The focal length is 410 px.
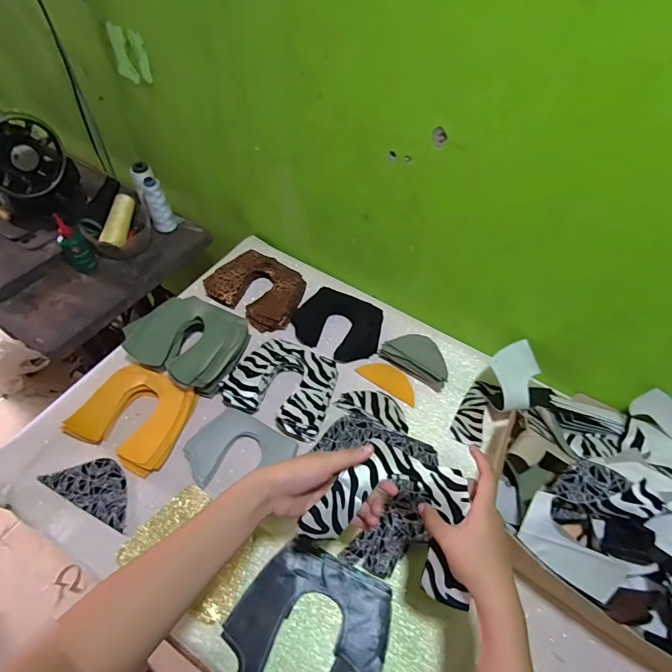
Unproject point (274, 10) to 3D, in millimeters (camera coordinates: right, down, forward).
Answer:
(-75, -406, 525)

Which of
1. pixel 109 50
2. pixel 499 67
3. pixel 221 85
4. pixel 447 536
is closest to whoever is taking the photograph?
pixel 447 536

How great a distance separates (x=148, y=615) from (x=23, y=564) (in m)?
1.201

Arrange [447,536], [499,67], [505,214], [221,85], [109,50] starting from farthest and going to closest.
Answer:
[109,50] > [221,85] > [505,214] > [499,67] > [447,536]

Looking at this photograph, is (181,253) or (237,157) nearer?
(237,157)

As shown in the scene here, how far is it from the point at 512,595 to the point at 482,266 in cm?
42.8

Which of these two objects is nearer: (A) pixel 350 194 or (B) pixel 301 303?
(A) pixel 350 194

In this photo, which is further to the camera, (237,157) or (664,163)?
(237,157)

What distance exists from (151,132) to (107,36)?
17.1 centimetres

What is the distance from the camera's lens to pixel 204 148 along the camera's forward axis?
0.815 m

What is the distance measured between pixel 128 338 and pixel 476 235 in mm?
554

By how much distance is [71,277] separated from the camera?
0.807 meters

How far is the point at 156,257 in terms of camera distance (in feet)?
2.843

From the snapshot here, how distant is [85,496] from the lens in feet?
1.884

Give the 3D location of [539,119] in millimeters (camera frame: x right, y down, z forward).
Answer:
(226, -238, 445)

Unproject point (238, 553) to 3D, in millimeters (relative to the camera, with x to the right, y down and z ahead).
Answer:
(-127, 289, 542)

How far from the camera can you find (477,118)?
47.9cm

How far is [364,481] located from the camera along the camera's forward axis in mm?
420

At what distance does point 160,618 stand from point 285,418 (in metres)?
0.306

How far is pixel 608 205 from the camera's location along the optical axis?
1.534 feet

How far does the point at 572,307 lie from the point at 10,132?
0.944 metres

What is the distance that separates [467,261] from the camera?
61.7cm

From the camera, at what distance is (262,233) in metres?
0.867
